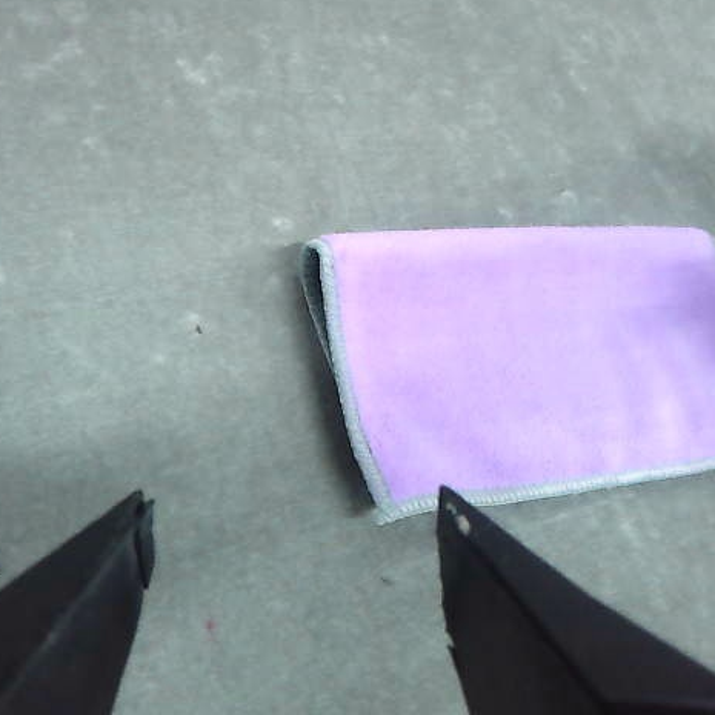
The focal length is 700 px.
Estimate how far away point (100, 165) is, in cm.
31.1
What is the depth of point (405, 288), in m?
0.31
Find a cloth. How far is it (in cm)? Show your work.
Pixel: (512, 365)
Endpoints: (512, 228), (554, 493)
Apparent size = √((554 − 512)² + (493 − 228)²) = 268 px
Physical size ≈ 12.7 cm
Distance from the camera = focal length × physical size / apparent size = 700 × 12.7 / 268 = 33.2 cm
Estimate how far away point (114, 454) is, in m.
0.26
